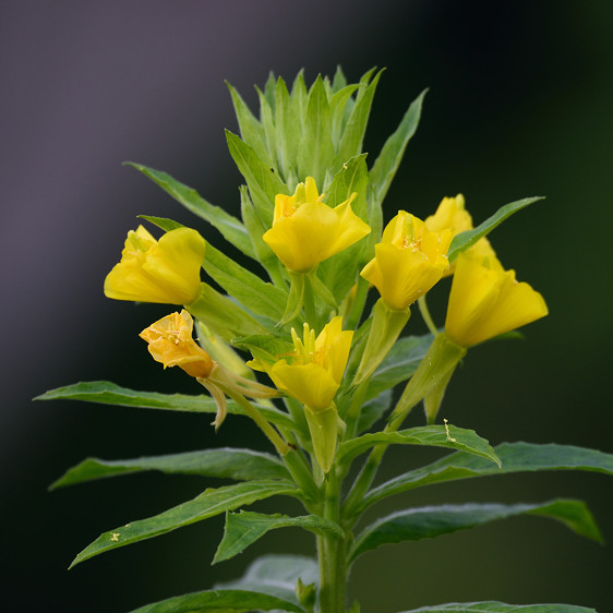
length (the cluster of yellow flowers at column 300, row 255):
10.0 centimeters
